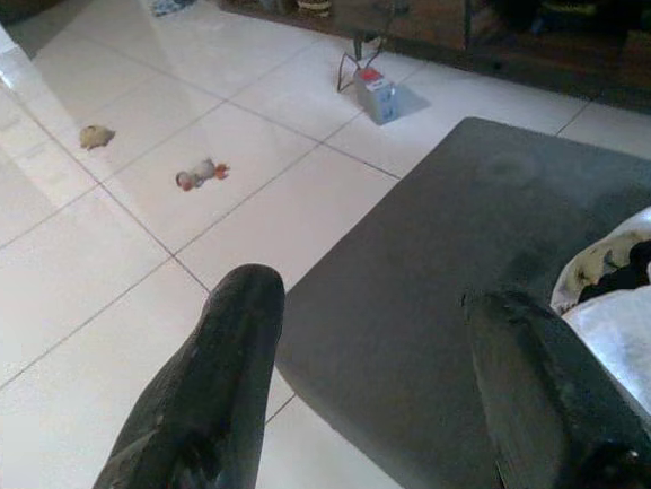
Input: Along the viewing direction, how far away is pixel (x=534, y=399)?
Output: 0.068 m from the camera.
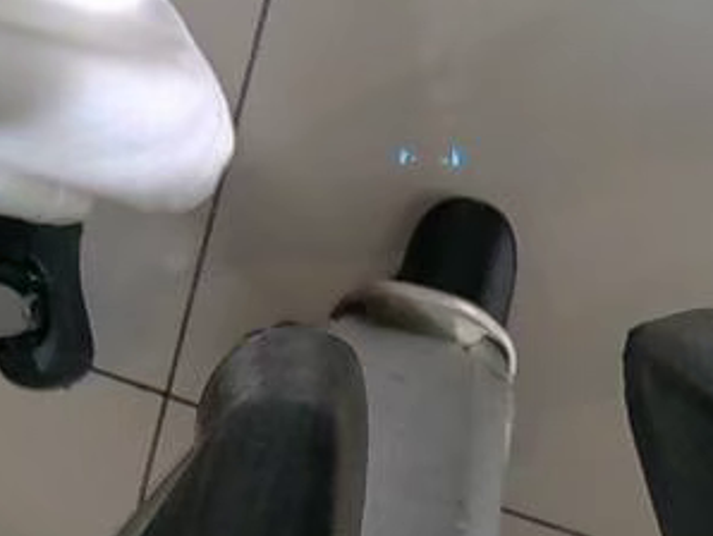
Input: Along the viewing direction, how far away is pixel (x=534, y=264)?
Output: 0.608 m from the camera.
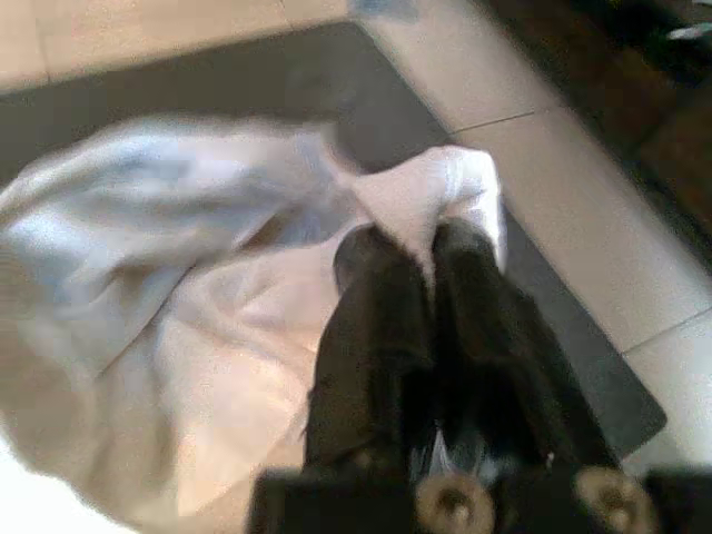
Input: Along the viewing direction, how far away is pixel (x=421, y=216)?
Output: 0.082 m from the camera.
